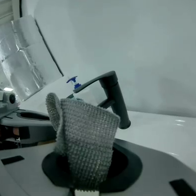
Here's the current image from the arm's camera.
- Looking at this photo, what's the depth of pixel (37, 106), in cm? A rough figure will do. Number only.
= 39
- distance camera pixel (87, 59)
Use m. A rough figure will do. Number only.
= 0.31
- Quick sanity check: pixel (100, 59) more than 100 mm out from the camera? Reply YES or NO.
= YES
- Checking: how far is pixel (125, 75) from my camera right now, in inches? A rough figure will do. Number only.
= 10
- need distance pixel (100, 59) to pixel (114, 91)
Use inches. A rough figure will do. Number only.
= 6
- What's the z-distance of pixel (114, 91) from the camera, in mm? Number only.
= 181
